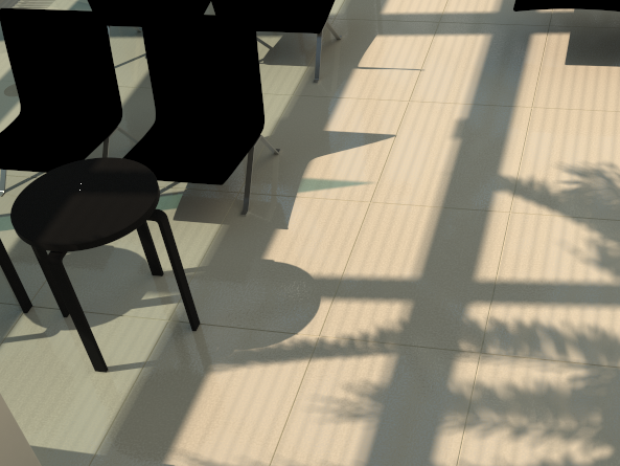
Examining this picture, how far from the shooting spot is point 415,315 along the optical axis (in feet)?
15.2

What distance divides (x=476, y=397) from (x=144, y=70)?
4.00 m

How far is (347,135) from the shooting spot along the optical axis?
6030 millimetres

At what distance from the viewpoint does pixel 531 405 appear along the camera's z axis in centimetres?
404

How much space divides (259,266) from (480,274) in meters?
1.21

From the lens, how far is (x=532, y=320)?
4.48m

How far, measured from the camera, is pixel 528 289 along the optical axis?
4.66 metres

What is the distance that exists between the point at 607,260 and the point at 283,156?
85.8 inches

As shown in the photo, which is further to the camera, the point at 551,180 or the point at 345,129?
the point at 345,129

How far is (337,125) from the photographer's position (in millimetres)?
6146

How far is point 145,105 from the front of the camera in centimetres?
665

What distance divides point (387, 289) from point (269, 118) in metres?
1.95

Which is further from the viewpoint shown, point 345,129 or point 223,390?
point 345,129

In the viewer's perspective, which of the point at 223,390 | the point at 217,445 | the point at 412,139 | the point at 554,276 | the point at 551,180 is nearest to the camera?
the point at 217,445

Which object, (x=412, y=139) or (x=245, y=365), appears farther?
(x=412, y=139)

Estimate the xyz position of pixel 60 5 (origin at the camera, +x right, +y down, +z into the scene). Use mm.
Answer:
(-1800, -1618, 7164)

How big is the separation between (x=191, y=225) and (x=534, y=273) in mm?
2017

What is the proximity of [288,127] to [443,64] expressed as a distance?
126 centimetres

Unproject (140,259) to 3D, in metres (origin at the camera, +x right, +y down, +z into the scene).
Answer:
(-0.95, 0.16, 5.28)

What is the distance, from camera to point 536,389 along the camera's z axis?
162 inches

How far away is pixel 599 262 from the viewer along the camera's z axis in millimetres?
4756

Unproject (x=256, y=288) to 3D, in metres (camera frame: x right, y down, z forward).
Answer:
(-0.28, 0.30, 4.95)

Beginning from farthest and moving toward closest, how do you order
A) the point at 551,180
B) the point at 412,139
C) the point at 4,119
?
the point at 4,119 → the point at 412,139 → the point at 551,180
